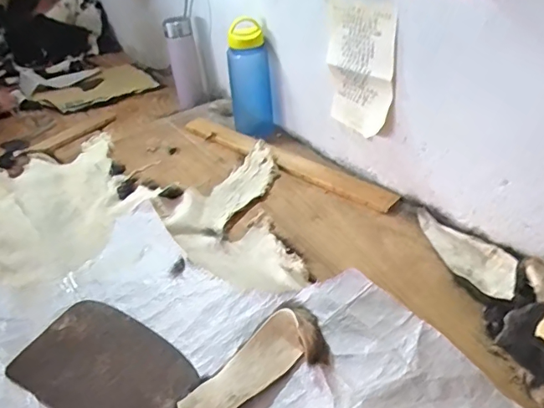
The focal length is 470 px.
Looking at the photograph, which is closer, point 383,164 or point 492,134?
point 492,134

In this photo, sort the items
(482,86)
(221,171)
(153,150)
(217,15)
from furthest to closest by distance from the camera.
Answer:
(217,15), (153,150), (221,171), (482,86)

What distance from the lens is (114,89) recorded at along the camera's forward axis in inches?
55.88

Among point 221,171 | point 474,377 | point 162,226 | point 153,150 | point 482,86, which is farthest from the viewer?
point 153,150

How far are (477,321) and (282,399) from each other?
25.3cm

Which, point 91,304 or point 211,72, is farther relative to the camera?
point 211,72

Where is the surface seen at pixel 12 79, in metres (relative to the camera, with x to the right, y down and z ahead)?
(-0.755, -0.363, 1.369)

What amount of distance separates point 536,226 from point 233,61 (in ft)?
2.000

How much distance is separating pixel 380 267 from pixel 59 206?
0.533 meters

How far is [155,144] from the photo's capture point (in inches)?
40.78

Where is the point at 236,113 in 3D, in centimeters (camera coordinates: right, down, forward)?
(-7.7, -19.6, 101.6)

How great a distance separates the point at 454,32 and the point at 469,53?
0.030 m

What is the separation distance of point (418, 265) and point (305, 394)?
10.04 inches

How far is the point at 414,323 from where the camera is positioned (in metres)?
0.530

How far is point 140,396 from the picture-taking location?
50.0cm

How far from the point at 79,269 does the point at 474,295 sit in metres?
0.532

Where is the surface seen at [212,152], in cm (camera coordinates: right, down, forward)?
(-11.7, -10.1, 92.0)

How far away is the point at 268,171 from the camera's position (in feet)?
2.781

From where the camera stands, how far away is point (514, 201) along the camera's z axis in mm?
586

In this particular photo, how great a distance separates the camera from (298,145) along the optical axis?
0.916 m

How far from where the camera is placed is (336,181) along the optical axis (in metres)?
0.813

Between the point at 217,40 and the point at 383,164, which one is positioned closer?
the point at 383,164

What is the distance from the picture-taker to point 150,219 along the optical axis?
0.750 meters
